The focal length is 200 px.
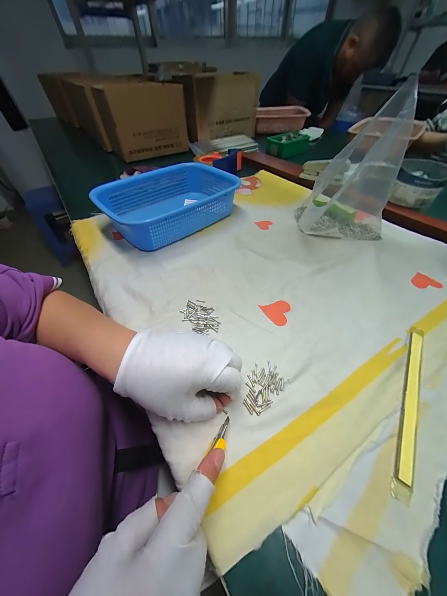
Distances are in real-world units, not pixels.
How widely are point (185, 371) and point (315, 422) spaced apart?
0.483 ft

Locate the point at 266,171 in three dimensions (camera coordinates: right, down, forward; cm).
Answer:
(14.3, -41.6, 66.7)

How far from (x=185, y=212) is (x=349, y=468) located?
1.370ft

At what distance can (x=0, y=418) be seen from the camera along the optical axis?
0.141 meters

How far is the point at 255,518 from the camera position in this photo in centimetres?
16.6

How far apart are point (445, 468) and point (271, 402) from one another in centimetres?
16.2

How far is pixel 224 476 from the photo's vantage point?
0.183 meters

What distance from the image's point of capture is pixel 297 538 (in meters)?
0.159

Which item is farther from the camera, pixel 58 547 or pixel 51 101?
pixel 51 101

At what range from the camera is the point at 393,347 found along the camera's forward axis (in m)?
0.260

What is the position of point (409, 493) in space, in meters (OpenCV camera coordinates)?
(0.161, 0.170, 0.176)

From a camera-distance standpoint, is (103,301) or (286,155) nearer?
(103,301)

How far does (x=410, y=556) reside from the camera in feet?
0.494

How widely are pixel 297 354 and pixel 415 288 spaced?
0.246 meters

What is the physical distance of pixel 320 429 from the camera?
0.206 metres

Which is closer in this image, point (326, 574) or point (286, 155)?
point (326, 574)

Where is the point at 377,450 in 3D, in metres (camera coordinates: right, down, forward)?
(0.148, 0.147, 0.195)

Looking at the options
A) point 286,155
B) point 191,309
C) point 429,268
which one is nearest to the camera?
point 191,309

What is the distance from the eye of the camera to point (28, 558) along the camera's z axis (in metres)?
0.123

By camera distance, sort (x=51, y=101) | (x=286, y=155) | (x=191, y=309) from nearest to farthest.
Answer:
(x=191, y=309) → (x=286, y=155) → (x=51, y=101)

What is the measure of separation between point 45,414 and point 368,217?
63.6 centimetres

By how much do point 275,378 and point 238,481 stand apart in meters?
0.102

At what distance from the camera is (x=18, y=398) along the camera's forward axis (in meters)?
0.155
